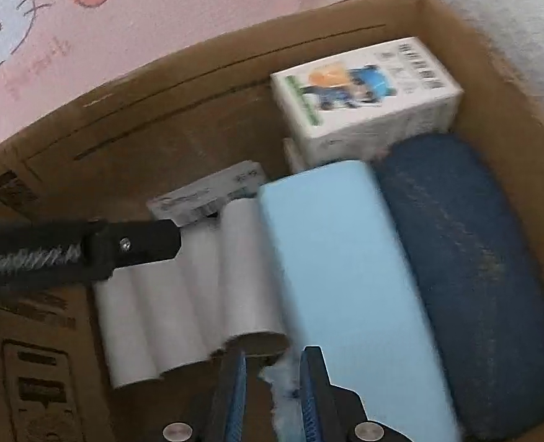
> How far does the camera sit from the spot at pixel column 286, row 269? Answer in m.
0.165 m
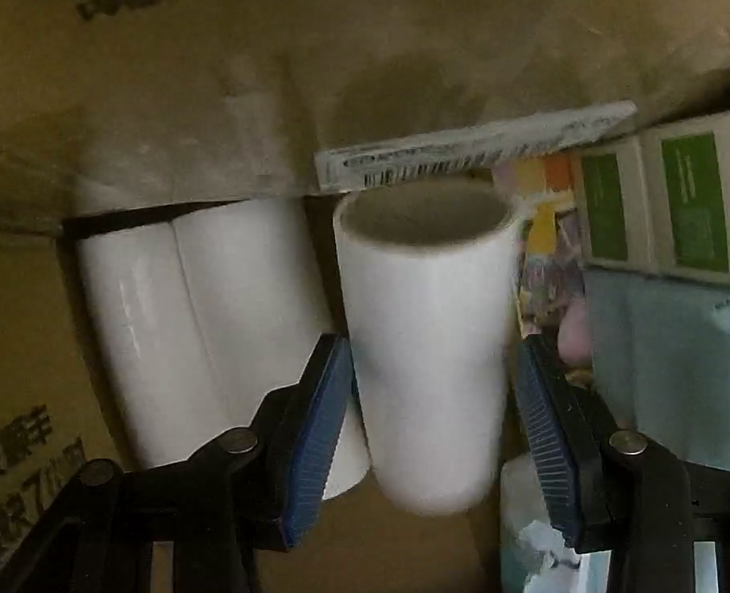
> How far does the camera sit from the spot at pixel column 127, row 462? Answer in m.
0.137 m
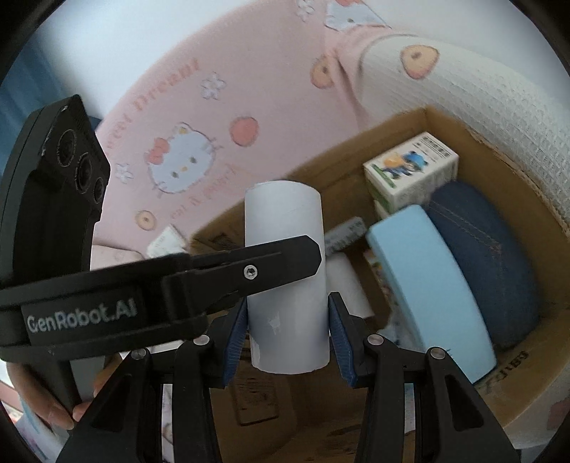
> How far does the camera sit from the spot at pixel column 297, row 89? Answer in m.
0.377 m
